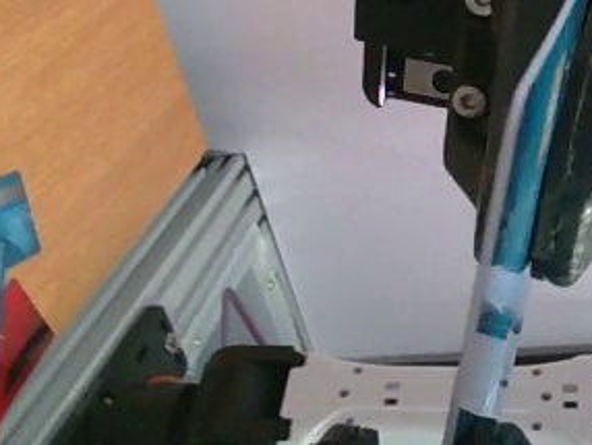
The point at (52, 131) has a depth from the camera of 55.8 cm.
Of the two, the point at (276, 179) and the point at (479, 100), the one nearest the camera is the point at (479, 100).
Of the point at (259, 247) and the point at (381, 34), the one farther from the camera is the point at (259, 247).
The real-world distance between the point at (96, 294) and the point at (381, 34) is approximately 45.4 cm.
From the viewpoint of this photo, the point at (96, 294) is 59.4 cm away.
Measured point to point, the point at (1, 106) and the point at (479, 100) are 42.4 cm apart.
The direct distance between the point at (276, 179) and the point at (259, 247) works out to 7.1 cm.
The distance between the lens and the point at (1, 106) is 51.7 cm.
